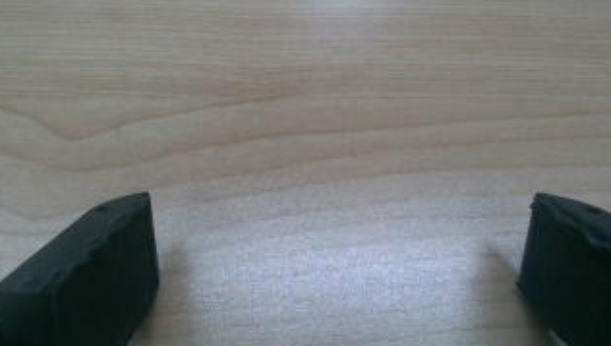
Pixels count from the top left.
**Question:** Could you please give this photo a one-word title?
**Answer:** Woodgrain

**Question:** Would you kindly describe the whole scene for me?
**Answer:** The photo looks at a light brown surface with a wavy wood-grain pattern and a soft, bright reflection. Two dark gripper fingers come in from the lower left and lower right, and there is nothing between them.

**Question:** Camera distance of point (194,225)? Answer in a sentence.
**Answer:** The distance from the camera to point (194,225) is 126 mm.

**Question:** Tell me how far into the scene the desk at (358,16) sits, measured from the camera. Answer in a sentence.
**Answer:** The camera sees the desk at (358,16) at a depth of 170 mm.

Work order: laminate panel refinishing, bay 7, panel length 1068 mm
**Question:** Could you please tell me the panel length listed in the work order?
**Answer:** 1068 mm

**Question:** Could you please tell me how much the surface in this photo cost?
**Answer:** I'm afraid I can't tell its price from a photo.

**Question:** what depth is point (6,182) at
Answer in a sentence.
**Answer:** The camera is separated from point (6,182) by 131 mm.

